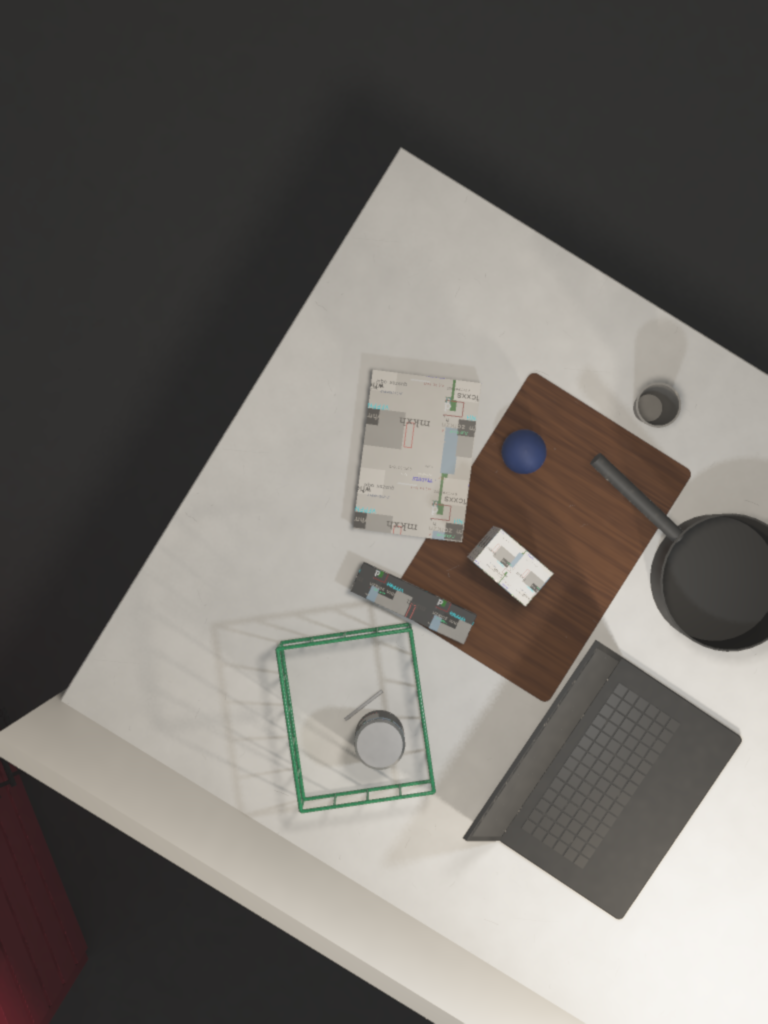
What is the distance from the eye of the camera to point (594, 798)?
8.428 ft

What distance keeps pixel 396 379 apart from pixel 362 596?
1.072 ft

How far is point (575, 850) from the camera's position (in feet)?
8.435

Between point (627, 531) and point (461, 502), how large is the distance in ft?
0.842

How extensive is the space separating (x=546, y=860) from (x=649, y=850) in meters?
0.156

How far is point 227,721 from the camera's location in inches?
101.51

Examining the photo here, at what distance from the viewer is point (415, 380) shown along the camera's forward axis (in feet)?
8.347

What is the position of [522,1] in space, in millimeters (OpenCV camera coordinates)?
(262, -966, 3235)

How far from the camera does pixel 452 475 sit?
8.354ft

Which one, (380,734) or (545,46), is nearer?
(380,734)

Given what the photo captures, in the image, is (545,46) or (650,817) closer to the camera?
(650,817)

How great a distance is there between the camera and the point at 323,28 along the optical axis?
323.4cm

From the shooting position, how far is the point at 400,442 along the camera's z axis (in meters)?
2.545

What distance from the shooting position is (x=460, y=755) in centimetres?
258.0

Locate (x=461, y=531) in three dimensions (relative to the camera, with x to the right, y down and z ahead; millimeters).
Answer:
(116, 29, 2548)

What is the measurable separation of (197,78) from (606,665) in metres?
1.447

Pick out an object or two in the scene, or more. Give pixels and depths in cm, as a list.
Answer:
- box (510, 565): 241.2 cm
- book (417, 455): 254.6 cm
